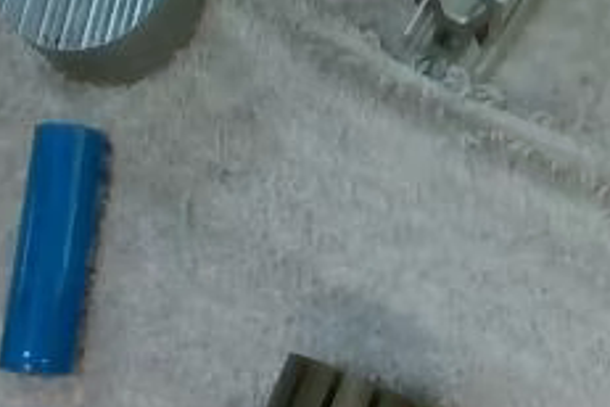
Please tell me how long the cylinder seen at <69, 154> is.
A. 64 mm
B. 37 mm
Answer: A. 64 mm
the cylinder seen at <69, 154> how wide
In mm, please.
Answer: 19 mm
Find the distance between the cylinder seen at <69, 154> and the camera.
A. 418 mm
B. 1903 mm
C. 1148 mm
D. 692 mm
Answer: A. 418 mm
